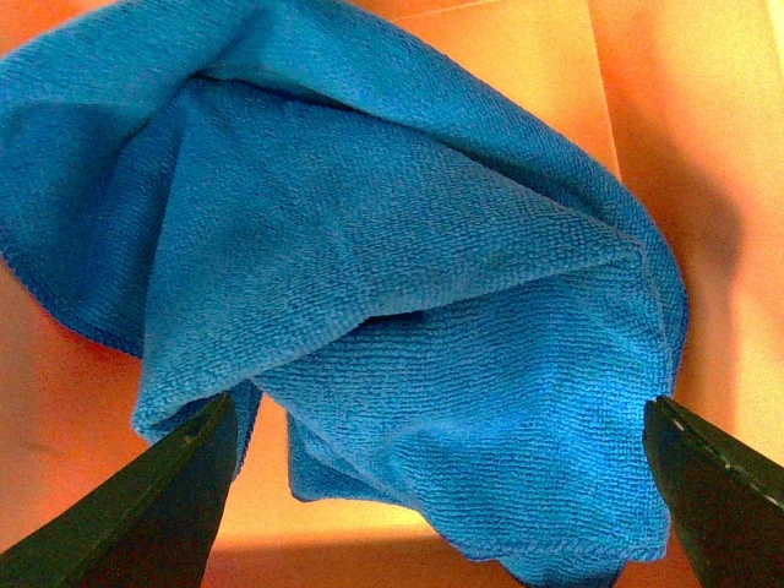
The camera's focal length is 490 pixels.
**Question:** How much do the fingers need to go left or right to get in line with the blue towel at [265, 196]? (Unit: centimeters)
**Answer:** It comes to 4.7 cm left.

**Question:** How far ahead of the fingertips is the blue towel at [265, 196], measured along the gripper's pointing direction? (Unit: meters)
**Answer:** 0.071 m more.

